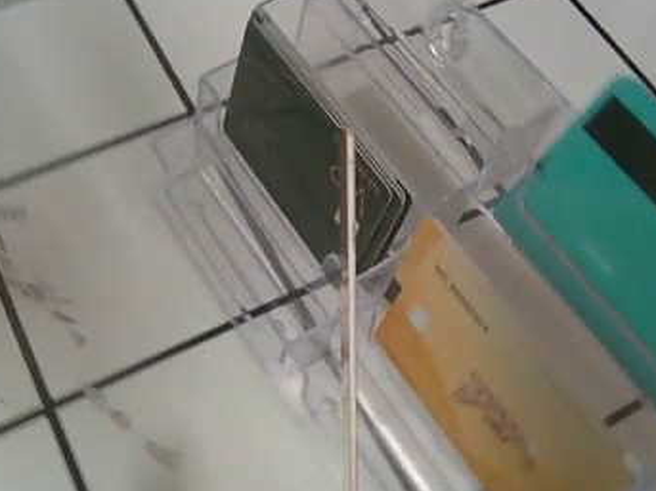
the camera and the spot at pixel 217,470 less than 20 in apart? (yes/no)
Yes.
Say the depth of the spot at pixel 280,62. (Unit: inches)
10.0
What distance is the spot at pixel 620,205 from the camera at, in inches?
8.0
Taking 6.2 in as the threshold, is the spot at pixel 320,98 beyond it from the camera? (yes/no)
Yes.
